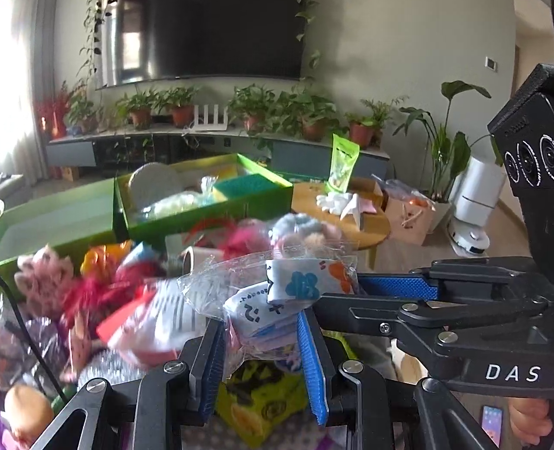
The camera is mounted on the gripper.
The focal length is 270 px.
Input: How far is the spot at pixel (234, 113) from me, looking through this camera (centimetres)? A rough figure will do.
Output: About 145 cm
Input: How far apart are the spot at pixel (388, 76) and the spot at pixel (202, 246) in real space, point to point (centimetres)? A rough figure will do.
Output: About 165 cm
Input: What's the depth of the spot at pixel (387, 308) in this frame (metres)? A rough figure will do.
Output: About 0.10 m
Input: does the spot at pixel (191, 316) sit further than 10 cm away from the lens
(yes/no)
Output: Yes
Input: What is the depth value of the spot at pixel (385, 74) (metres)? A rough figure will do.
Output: About 1.38 m
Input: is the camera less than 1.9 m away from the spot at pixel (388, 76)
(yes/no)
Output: Yes
